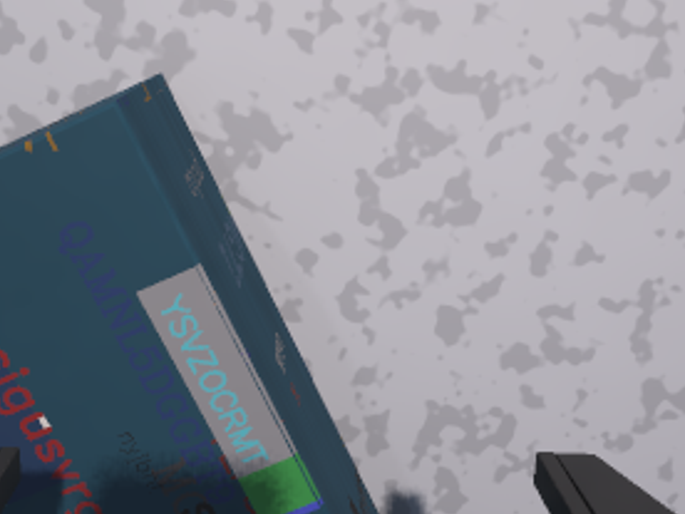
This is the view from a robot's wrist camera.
How far is the box at [147, 487] from the surface at [152, 244] (inches)? Answer: Around 1.8 inches.
Give the depth of the surface at [80, 197] relative to the camera. Use inches. Answer: Depth: 4.7 inches.
What's the distance to the surface at [152, 244] from the camera position (inches)? Answer: Maybe 4.8 inches.
Depth of the box at [147, 487] from the viewer (inches)? Answer: Its depth is about 5.4 inches.
distance from camera to the surface at [475, 279] (inches)? Answer: Approximately 7.2 inches.
how far away is the surface at [343, 291] from the camera in this shot
Use inches. Answer: Looks like 7.1 inches.
